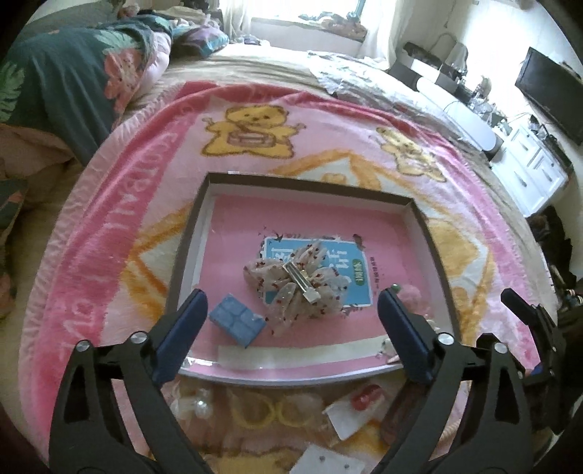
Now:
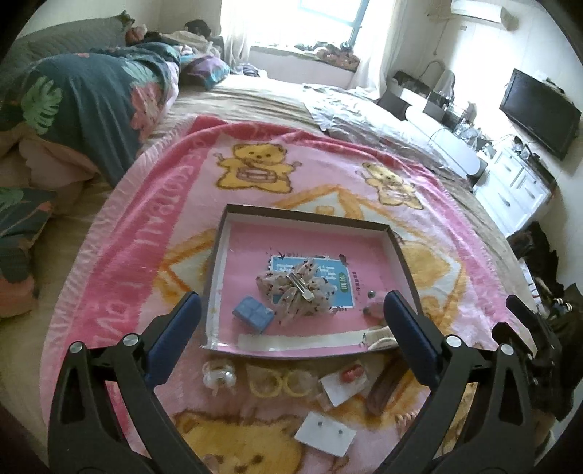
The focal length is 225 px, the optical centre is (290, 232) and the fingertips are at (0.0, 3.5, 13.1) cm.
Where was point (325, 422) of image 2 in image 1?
[328, 456]
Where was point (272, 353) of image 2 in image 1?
[261, 375]
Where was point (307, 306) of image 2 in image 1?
[310, 309]
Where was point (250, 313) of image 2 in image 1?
[232, 321]
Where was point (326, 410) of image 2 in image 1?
[331, 445]
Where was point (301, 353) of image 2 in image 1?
[300, 373]
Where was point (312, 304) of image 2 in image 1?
[318, 306]
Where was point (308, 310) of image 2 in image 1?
[312, 314]
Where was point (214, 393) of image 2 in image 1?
[187, 423]
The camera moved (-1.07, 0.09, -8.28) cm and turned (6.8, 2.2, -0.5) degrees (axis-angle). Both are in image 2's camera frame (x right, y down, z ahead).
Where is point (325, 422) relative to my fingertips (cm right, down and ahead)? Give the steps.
Same point in image 1: (328, 456)
Lens distortion: too large to triangulate
Depth ≈ 18.0 cm
Right of the camera ≈ 3.8 cm
Down from the camera ≈ 21.0 cm
Offset = (right, down, depth) − fingertips = (3.8, 21.0, 18.0) − (0.0, 3.5, 13.1) = (3.8, 17.5, 4.9) cm
Would the fingertips close on that exact spot? no
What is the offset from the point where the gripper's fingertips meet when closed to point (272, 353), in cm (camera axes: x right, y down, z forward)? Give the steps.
Same point in image 1: (261, 375)
Lens distortion: significant, but it mostly cancels in the depth
With the camera's turn undone = (261, 375) rotated by (-6.8, -2.2, 0.5) degrees = (248, 416)
Shift in y = 416 − 353 = 63 px
Pixels from centre = 416 − 232 = 184 px
Depth = (focal length × move down − pixels from centre × move ahead) ÷ shift = (225 × 0.09 − 184 × (-8.28)) ÷ 63 = (20.25 − (-1523.52)) ÷ 63 = 1543.77 ÷ 63 = 24.5 cm
Right of the camera ≈ -2.3 cm
Down from the camera ≈ 14.8 cm
Offset = (right, down, depth) − fingertips = (-2.3, 14.8, 24.5) − (0.0, 3.5, 13.1) = (-2.3, 11.3, 11.4) cm
Would the fingertips close on that exact spot? no
